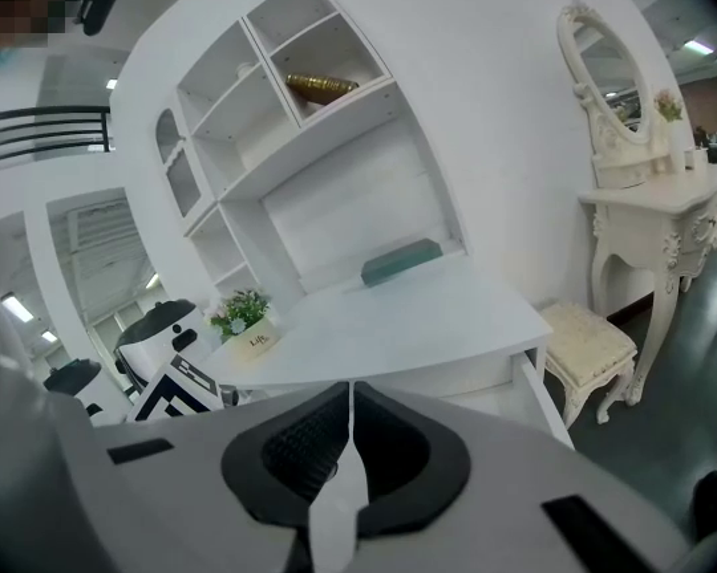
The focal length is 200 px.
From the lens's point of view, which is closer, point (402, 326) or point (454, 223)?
point (402, 326)

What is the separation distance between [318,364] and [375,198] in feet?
2.053

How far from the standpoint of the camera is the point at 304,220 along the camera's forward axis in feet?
2.710

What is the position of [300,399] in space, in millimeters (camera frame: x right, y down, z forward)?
(-27, 54, 86)

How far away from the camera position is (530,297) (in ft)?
2.354

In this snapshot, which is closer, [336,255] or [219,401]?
[219,401]

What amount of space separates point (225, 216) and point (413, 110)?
689 mm

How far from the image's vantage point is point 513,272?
70.4 cm

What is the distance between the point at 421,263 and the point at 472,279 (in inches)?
7.65

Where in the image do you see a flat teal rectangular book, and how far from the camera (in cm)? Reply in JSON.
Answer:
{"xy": [401, 263], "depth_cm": 58.7}

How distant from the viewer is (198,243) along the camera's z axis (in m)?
0.740

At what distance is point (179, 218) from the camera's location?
2.203 ft

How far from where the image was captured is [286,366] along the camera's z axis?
39.0 cm

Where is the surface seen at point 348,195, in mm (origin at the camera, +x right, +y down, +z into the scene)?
(-38, -357, 747)

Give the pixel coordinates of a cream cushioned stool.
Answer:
[591, 344]

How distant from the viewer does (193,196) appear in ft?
2.067

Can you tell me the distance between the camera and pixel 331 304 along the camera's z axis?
25.24 inches

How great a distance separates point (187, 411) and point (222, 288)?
83.7cm

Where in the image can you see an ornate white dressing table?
[651,214]

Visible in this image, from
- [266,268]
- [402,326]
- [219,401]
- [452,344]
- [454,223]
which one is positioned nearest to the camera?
[219,401]
